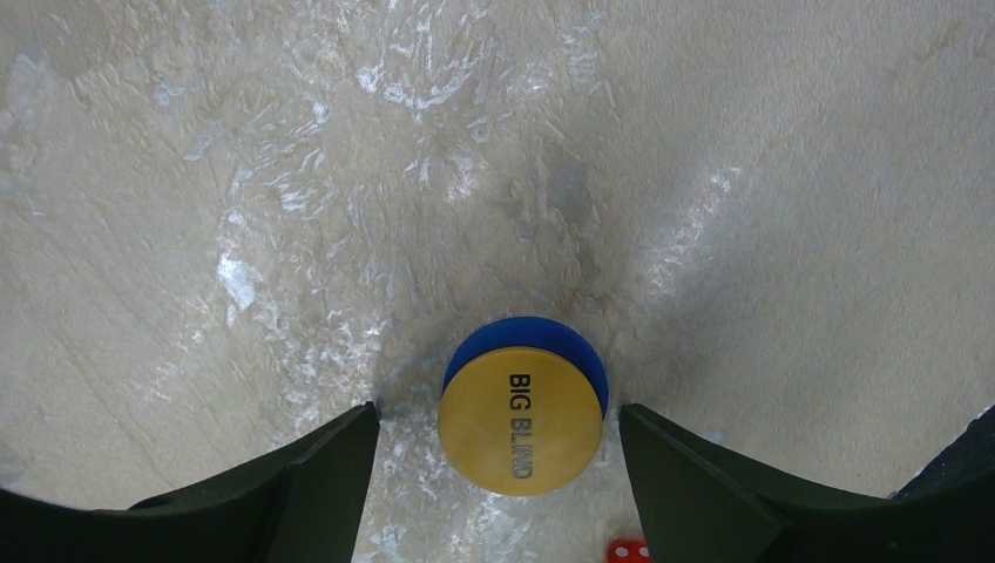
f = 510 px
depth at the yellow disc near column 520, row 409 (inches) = 5.8
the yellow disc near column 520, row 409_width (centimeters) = 4.7
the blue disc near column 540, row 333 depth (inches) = 5.7
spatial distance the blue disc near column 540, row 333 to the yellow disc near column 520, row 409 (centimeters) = 2.3
